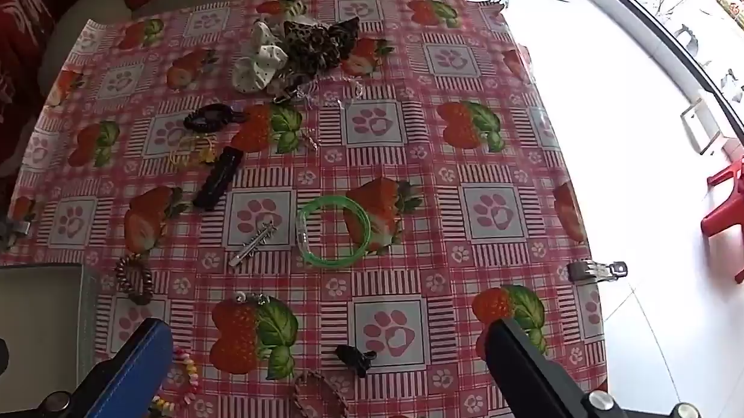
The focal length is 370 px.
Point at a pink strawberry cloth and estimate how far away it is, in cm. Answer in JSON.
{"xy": [494, 144], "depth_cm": 41.8}
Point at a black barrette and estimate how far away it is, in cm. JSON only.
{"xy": [217, 180], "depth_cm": 39.8}
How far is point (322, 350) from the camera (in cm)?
32.7
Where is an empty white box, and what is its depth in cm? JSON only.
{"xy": [24, 306], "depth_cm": 33.9}
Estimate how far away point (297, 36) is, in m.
0.447
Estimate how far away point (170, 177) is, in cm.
41.1
